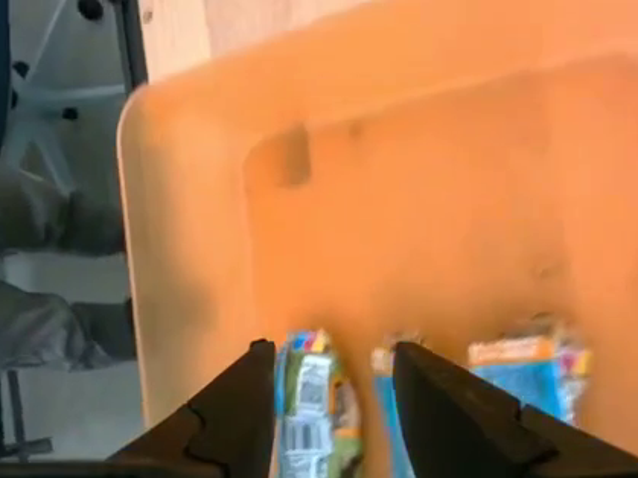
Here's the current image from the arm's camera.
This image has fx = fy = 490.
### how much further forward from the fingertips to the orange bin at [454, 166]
For the fingertips to be even with the orange bin at [454, 166], the arm must advance 0.096 m.

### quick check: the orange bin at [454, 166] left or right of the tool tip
Horizontally, the orange bin at [454, 166] is offset from the gripper to the right.

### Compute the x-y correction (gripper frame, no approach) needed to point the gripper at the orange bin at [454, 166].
To center the orange bin at [454, 166] on the tool axis, the gripper moves 0.053 m to the right and 0.029 m up.

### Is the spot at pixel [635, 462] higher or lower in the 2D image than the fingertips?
The spot at pixel [635, 462] is lower in the 2D image.

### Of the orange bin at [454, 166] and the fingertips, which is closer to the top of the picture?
The orange bin at [454, 166] is nearer the top of the picture than the fingertips.

